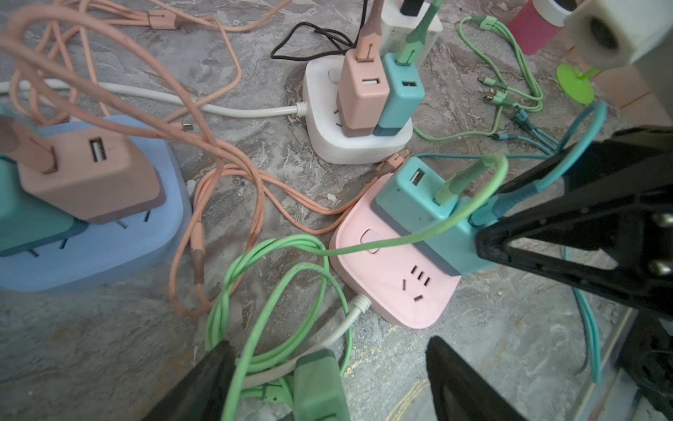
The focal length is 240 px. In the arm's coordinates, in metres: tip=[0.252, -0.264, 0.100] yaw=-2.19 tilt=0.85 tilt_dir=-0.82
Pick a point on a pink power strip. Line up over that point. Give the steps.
Pink power strip: pixel (407, 287)
Spot straight below the gripper: (305, 335)
Error right in the image ~ 0.074 m
Error up in the image ~ 0.028 m
Image right, in the arm's axes = (cos(yaw), sin(yaw)) = (cos(-2.19), sin(-2.19)) = (-0.580, -0.814)
Image up, in the arm's axes = (-sin(yaw), cos(yaw)) = (0.814, -0.580)
Move = error right * image right + error up * image up = 0.074 * (-0.580, -0.814) + 0.028 * (0.814, -0.580) = (-0.020, -0.076) m
New position = tip + move = (0.252, -0.264) + (-0.020, -0.076) = (0.232, -0.340) m
Length of the move = sqrt((-0.020)**2 + (-0.076)**2) = 0.079 m
Lined up to begin with (within 0.02 m)? 0.079 >= 0.02, so no
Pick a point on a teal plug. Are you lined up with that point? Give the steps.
Teal plug: pixel (407, 92)
Spot straight below the gripper: (305, 335)
Error right in the image ~ 0.063 m
Error up in the image ~ 0.152 m
Image right, in the arm's axes = (cos(yaw), sin(yaw)) = (cos(-2.19), sin(-2.19)) = (-0.580, -0.814)
Image up, in the arm's axes = (-sin(yaw), cos(yaw)) = (0.814, -0.580)
Move = error right * image right + error up * image up = 0.063 * (-0.580, -0.814) + 0.152 * (0.814, -0.580) = (0.087, -0.139) m
New position = tip + move = (0.252, -0.264) + (0.087, -0.139) = (0.339, -0.403) m
Length of the move = sqrt(0.087**2 + (-0.139)**2) = 0.164 m
Lined up (within 0.02 m)? 0.164 >= 0.02, so no
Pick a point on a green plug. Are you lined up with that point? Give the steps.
Green plug: pixel (414, 41)
Spot straight below the gripper: (305, 335)
Error right in the image ~ 0.061 m
Error up in the image ~ 0.175 m
Image right, in the arm's axes = (cos(yaw), sin(yaw)) = (cos(-2.19), sin(-2.19)) = (-0.580, -0.814)
Image up, in the arm's axes = (-sin(yaw), cos(yaw)) = (0.814, -0.580)
Move = error right * image right + error up * image up = 0.061 * (-0.580, -0.814) + 0.175 * (0.814, -0.580) = (0.107, -0.151) m
New position = tip + move = (0.252, -0.264) + (0.107, -0.151) = (0.359, -0.415) m
Length of the move = sqrt(0.107**2 + (-0.151)**2) = 0.185 m
Lined up (within 0.02 m)? 0.185 >= 0.02, so no
